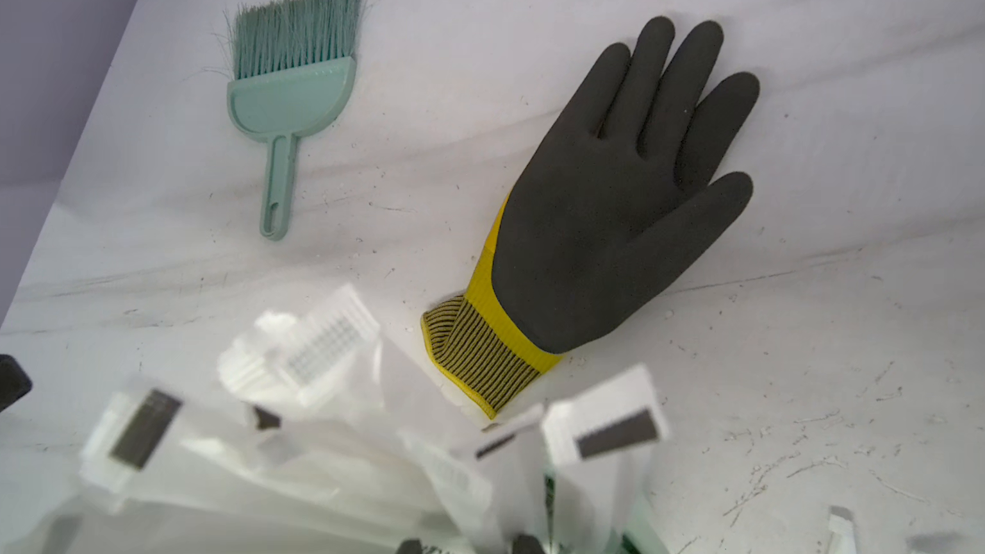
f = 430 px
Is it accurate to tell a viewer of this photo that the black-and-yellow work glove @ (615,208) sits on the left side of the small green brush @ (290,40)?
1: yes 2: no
2
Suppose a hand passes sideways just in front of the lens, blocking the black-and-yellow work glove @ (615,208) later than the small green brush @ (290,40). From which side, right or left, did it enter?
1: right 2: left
2
